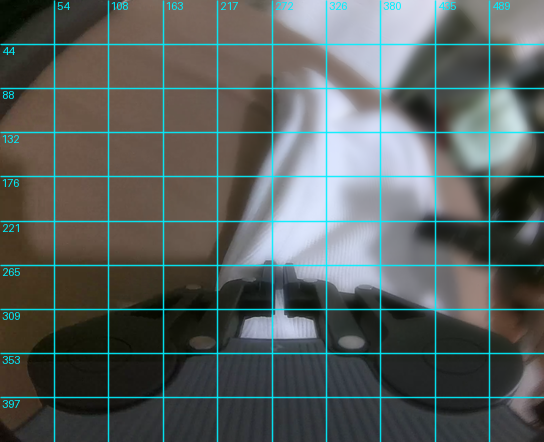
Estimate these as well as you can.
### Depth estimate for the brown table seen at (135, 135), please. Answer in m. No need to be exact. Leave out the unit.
0.16

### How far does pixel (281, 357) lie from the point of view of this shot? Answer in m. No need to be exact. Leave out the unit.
0.06

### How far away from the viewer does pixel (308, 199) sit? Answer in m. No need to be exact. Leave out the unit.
0.18

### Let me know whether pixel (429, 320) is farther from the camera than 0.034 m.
Yes

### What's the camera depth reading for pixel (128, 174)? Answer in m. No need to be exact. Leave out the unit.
0.15

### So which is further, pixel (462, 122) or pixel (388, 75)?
pixel (462, 122)

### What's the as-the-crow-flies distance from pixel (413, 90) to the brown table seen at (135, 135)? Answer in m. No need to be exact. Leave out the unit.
0.96

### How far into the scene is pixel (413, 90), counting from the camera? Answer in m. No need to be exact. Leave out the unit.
0.76

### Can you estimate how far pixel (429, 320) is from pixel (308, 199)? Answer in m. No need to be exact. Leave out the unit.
0.13

